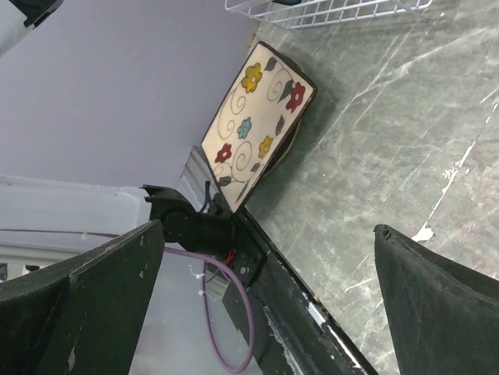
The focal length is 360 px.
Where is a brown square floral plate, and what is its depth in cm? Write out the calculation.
Location: (272, 91)
Edge pixels: (216, 183), (290, 61)
Span in pixels = sqrt((290 - 216)^2 + (183 - 61)^2) = 143 px
Real span ≈ 21.4 cm
Distance from the camera = focal length * real span / span in pixels = 360 * 21.4 / 143 = 53.9 cm
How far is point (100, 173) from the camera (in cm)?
73.0
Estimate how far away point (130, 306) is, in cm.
11.7
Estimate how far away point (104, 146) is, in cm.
71.1
